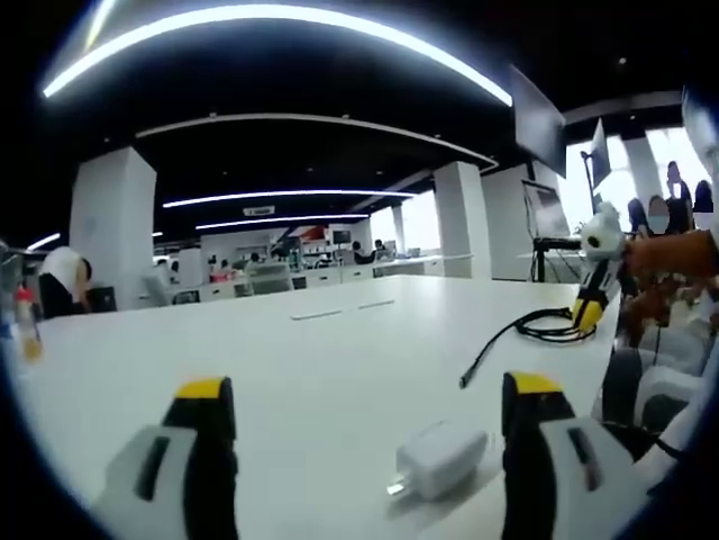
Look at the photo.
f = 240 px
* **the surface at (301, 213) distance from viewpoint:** 5.837m
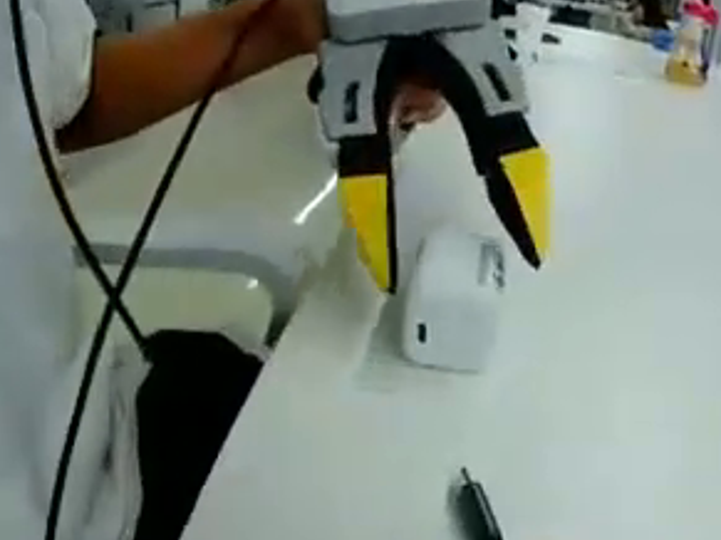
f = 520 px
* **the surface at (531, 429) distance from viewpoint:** 0.171m
